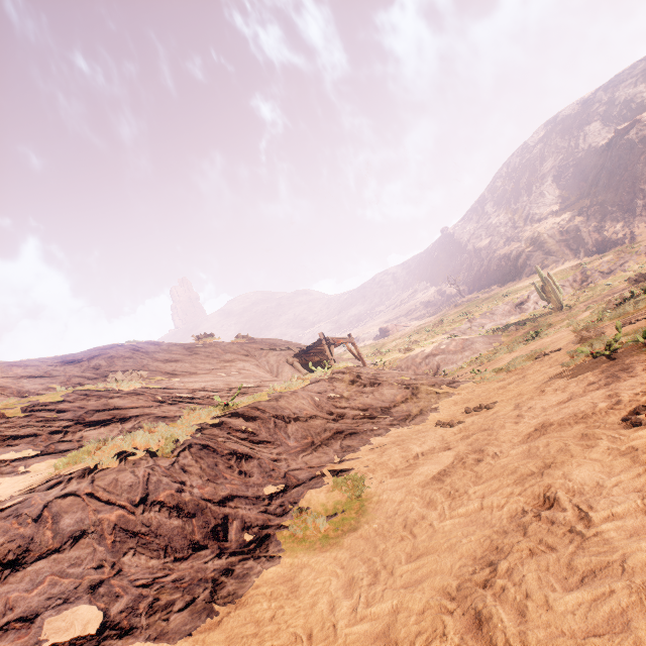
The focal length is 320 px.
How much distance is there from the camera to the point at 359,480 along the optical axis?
494 centimetres

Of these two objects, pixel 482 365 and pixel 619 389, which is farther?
pixel 482 365

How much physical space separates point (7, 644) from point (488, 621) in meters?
3.94

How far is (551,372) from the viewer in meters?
7.87

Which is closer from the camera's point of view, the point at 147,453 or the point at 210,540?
the point at 210,540

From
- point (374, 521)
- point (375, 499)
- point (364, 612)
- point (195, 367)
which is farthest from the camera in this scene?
point (195, 367)

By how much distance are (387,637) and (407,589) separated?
436 millimetres

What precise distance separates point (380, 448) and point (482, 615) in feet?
14.0

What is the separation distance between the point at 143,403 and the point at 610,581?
31.4ft

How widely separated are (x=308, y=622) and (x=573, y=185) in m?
87.0

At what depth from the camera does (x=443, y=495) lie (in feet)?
13.2

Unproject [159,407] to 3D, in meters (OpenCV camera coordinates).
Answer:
(-4.40, 2.28, 8.73)

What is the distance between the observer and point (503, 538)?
2.70 m

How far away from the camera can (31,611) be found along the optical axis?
3.04m

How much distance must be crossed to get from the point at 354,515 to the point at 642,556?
9.92ft

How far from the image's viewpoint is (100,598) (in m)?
3.21

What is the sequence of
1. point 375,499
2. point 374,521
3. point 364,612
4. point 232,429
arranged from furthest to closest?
point 232,429 > point 375,499 > point 374,521 > point 364,612

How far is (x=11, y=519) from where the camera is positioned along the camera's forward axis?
377 cm

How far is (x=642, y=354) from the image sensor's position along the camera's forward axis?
594 cm

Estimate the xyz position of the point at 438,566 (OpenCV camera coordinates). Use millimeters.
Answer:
(982, 2071, 2744)

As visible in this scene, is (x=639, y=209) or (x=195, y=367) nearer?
(x=195, y=367)

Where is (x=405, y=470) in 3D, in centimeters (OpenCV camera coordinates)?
(130, 234, 510)

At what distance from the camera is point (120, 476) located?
14.5 ft
